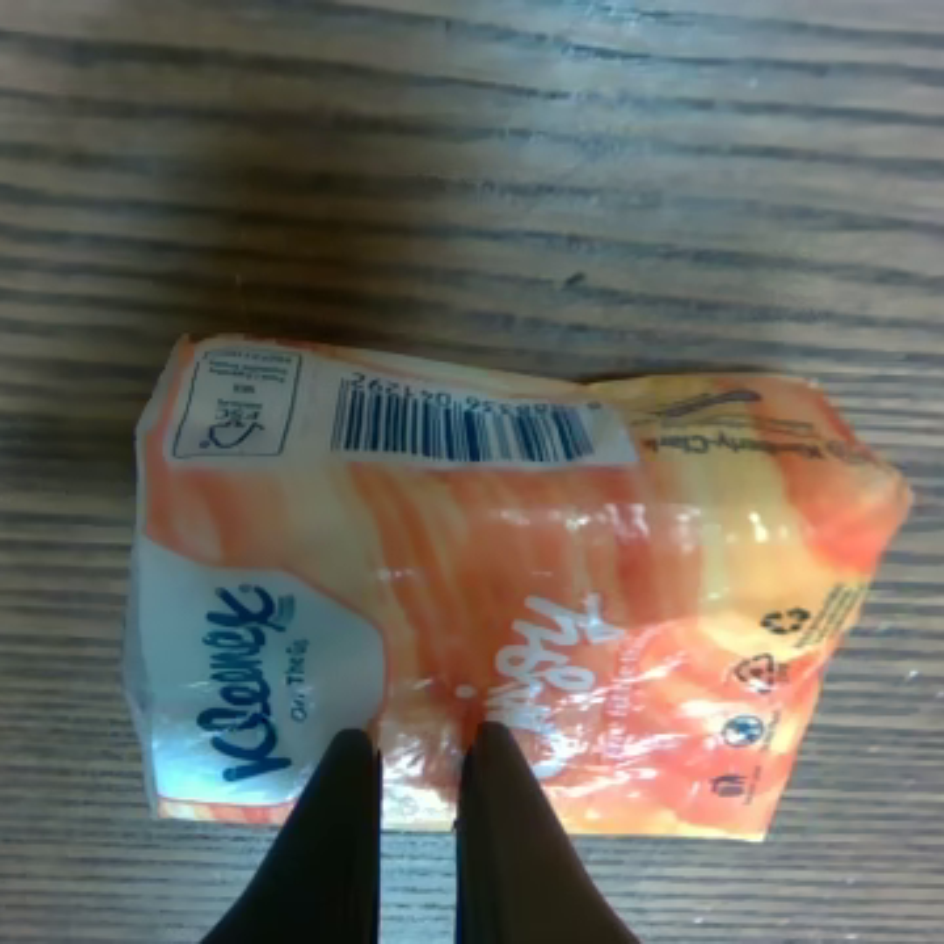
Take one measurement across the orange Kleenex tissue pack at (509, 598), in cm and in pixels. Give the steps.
True span ≈ 7.2 cm
Opposite edges: (133, 573), (852, 621)
Apparent span = √((852 − 133)² + (621 − 573)²) = 721 px
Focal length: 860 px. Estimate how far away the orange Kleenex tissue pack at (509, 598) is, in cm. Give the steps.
Depth = focal length × true span ÷ apparent span = 860 × 7.2 ÷ 721 = 8.6 cm
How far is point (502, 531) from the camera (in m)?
0.081
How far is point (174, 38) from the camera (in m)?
0.092
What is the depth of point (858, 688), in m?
0.124
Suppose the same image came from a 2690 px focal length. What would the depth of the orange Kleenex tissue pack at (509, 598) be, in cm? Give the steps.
Depth = focal length × true span ÷ apparent span = 2690 × 7.2 ÷ 721 = 26.9 cm
